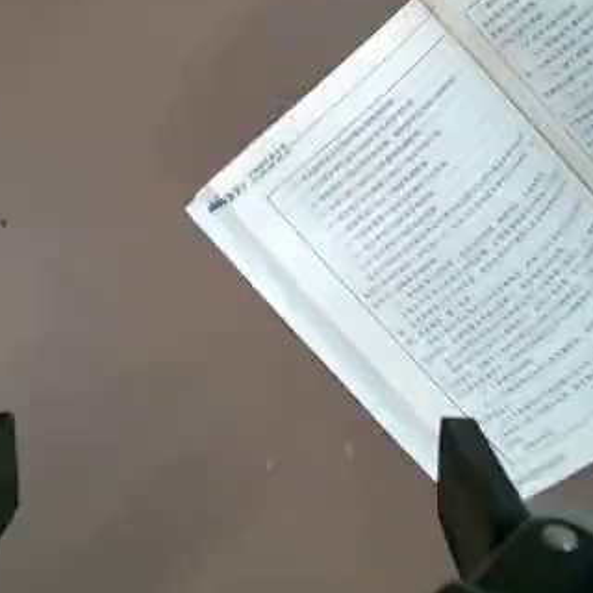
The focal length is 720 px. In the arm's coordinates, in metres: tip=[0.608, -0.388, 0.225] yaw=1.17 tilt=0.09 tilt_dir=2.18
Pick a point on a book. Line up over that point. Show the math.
Book: pixel (586, 156)
Spot straight below the gripper: (242, 265)
Offset right in the image: about 0.178 m
Offset up in the image: about 0.057 m
Image right, in the arm's axes = (cos(yaw), sin(yaw)) = (cos(1.17), sin(1.17)) = (0.390, 0.921)
Image up, in the arm's axes = (-sin(yaw), cos(yaw)) = (-0.921, 0.390)
Move = offset right * image right + offset up * image up = 0.178 * (0.390, 0.921) + 0.057 * (-0.921, 0.390) = (0.017, 0.186) m
New position = tip + move = (0.608, -0.388) + (0.017, 0.186) = (0.625, -0.202) m
Distance to move = sqrt(0.017^2 + 0.186^2) = 0.187 m
Lined up to begin with (within 0.02 m)? 0.187 >= 0.02, so no
